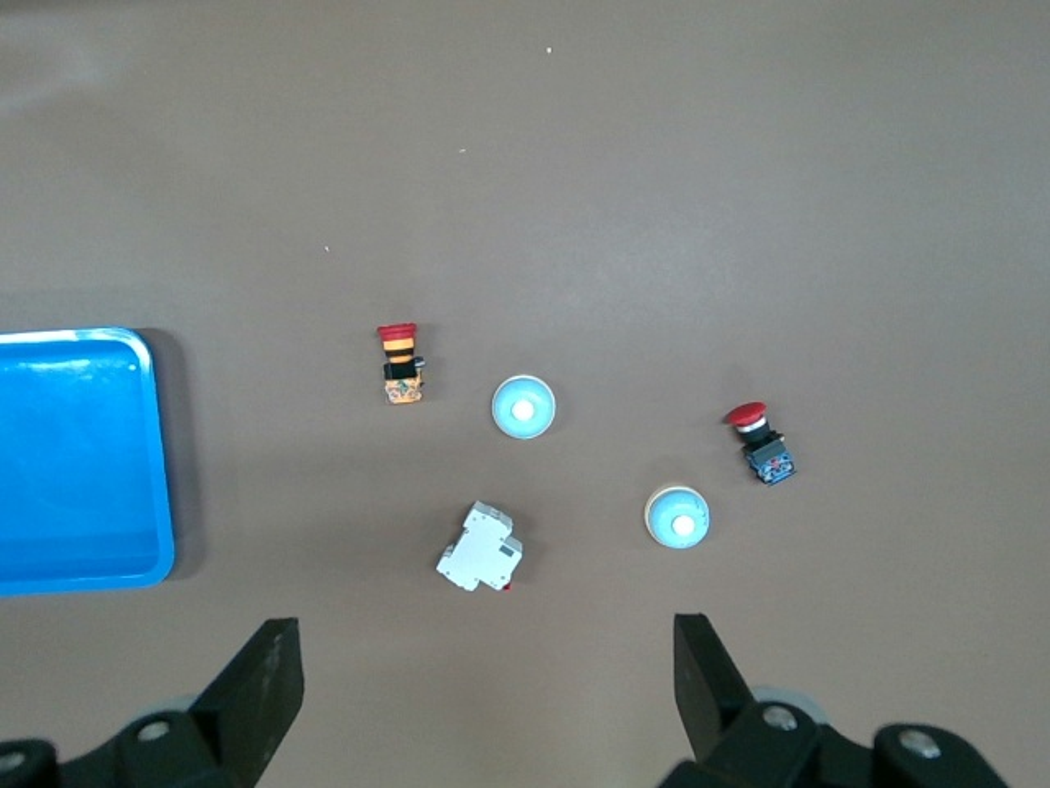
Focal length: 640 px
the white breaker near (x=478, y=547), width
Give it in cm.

6.4

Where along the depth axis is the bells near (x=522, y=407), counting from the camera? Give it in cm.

61.7

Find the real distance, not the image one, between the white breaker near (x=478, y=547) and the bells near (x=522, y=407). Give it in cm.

14.5

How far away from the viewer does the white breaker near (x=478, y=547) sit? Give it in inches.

24.7

